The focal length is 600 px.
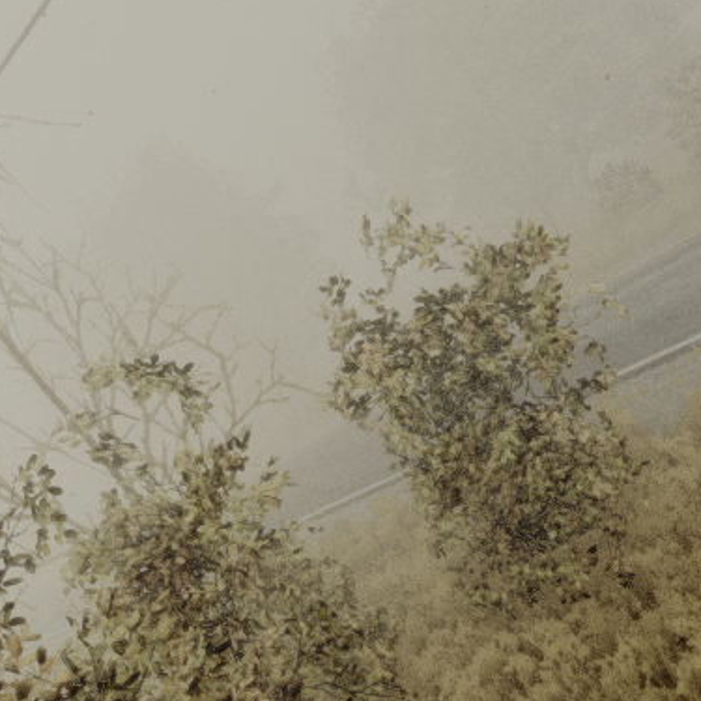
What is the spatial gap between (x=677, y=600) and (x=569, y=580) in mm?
1221

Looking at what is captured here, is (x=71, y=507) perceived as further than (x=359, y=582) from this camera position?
Yes

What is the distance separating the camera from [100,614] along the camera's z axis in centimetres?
391

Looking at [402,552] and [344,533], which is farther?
[344,533]

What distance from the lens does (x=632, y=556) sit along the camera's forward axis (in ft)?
24.6

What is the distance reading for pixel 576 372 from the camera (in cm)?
1440

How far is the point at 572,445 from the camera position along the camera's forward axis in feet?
24.9

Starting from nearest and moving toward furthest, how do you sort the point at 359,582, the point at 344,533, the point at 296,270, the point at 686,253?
the point at 359,582, the point at 344,533, the point at 686,253, the point at 296,270

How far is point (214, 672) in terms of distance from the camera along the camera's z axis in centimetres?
371

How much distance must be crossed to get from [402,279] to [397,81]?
18.2m

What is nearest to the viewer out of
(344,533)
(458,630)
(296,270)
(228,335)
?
(458,630)

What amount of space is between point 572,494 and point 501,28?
2780 cm

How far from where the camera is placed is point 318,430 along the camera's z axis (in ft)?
80.7

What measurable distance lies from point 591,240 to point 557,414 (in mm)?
19905

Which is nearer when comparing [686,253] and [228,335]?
[686,253]

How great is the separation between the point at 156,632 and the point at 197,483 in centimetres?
121

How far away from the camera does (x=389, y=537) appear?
468 inches

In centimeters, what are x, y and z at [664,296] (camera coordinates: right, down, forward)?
(734, -111, 1543)

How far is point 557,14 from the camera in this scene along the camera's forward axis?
27429 millimetres

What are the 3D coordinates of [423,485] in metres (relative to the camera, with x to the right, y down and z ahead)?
(0.84, 1.65, 7.10)

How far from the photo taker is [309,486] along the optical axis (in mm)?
18124
